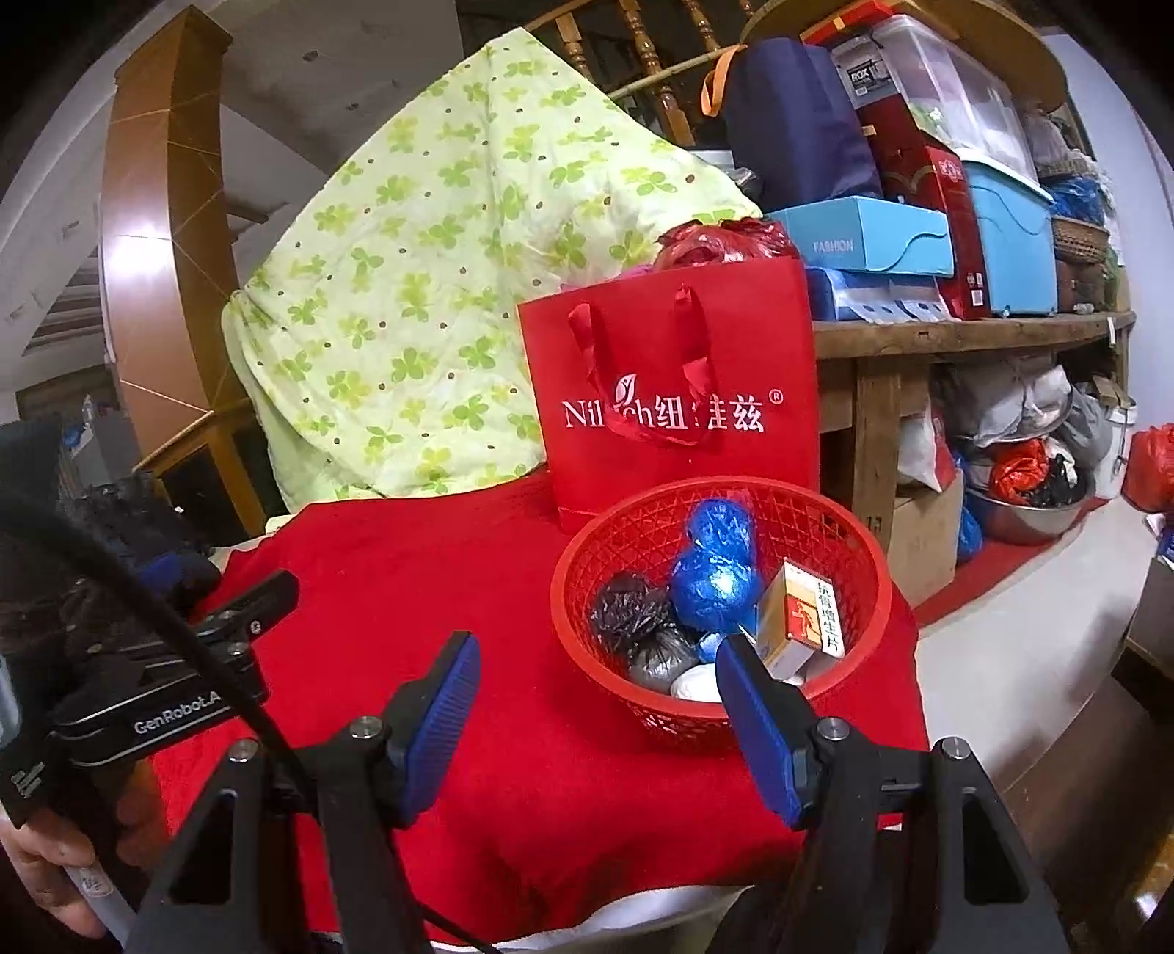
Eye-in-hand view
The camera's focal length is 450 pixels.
(1) Is the blue wrapper at (719, 525) narrow enough to fit in a gripper that opens to 8 centimeters?
Solution: yes
(2) Considering only the vertical axis of the image, is the red basket at (800, 525) down or up from the bag at (666, 376)?
Solution: down
(3) How do I get the blue wrapper at (719, 525) to the location of the bag at (666, 376)? Answer in camera directions: left/right, up/down, forward/back. Measure in cm.
Solution: left by 1.5 centimeters, up by 15.3 centimeters, forward by 13.4 centimeters
(4) Which way must the red basket at (800, 525) move to be centred horizontally in the photo, right or left?
Solution: left
